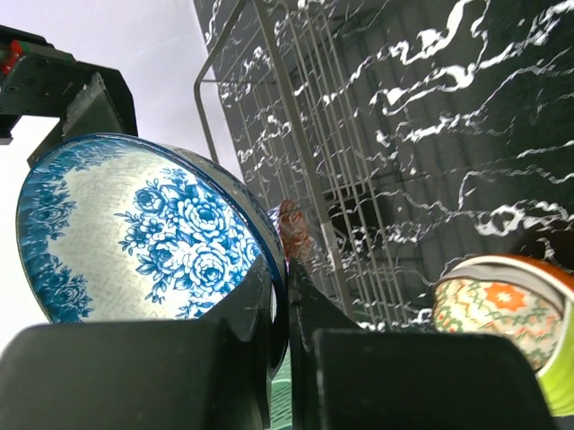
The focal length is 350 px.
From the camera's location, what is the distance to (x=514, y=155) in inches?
10.73

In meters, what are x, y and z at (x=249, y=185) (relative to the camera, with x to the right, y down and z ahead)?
(-0.081, -0.068, 0.734)

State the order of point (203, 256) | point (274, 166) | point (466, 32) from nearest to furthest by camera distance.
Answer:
point (203, 256) < point (466, 32) < point (274, 166)

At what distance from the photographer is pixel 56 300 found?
15.3 centimetres

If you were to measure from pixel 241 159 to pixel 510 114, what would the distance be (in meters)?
0.542

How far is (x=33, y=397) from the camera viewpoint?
3.0 centimetres

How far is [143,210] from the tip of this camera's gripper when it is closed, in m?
0.069

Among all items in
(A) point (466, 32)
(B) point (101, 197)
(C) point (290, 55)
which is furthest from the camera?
(C) point (290, 55)

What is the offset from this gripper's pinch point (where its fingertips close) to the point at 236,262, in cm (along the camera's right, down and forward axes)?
(-2.2, 0.1, 1.2)

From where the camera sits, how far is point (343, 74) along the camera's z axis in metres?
0.412

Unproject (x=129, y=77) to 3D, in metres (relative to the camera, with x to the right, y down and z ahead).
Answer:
(-0.307, -0.273, 0.670)

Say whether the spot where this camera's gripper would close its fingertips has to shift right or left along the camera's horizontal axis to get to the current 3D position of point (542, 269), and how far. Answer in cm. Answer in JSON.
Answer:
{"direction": "right", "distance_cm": 16.9}

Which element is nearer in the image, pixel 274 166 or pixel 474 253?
pixel 474 253

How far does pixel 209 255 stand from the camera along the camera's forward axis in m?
0.167

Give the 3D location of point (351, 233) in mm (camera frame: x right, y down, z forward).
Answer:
(84, 20, 469)

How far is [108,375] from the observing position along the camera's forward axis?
3.1cm

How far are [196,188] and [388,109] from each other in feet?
0.918

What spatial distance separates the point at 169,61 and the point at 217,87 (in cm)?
10.6

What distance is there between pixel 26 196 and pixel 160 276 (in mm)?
67

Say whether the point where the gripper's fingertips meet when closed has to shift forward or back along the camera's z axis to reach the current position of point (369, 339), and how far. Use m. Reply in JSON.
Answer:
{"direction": "back", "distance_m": 0.109}

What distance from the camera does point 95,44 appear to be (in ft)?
2.123

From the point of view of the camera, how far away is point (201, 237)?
0.538 ft

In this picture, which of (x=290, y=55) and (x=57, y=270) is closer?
(x=57, y=270)

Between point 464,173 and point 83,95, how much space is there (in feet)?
0.996

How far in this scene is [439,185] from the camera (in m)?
0.339

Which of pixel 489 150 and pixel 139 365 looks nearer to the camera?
pixel 139 365

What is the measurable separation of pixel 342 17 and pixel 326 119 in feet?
0.391
